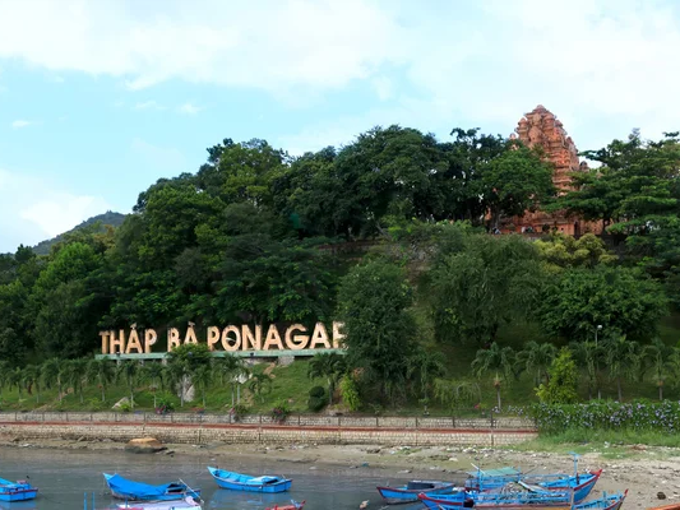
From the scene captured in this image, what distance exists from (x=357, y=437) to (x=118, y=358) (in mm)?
29393

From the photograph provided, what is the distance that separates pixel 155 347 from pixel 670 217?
48.1m

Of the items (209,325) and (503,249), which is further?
(209,325)

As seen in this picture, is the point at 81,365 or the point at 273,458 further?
the point at 81,365

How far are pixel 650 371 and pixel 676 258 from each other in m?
13.6

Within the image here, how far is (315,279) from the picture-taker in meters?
73.8

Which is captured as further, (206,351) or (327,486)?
(206,351)

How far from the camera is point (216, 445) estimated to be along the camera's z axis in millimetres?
58002

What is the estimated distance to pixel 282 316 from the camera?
242 feet

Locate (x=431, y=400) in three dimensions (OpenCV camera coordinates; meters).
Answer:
(6.33, 10.08, 57.82)

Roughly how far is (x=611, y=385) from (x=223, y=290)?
33681 millimetres

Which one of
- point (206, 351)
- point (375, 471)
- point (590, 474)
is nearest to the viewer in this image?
point (590, 474)

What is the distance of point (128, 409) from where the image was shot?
64323mm

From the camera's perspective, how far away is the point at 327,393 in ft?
201

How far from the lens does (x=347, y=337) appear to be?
58614 mm

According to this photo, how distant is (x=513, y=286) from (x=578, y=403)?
1151 cm

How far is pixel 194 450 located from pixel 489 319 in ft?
76.1

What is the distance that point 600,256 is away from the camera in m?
71.9

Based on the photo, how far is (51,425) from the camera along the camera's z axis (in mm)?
64831

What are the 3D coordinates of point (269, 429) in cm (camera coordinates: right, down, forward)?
(-486, 1205, 5776)

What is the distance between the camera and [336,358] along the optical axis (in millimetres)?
59787

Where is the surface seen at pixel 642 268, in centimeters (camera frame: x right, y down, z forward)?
(2495, 111, 6949)

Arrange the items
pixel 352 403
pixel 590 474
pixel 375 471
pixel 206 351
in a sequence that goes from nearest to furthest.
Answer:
1. pixel 590 474
2. pixel 375 471
3. pixel 352 403
4. pixel 206 351
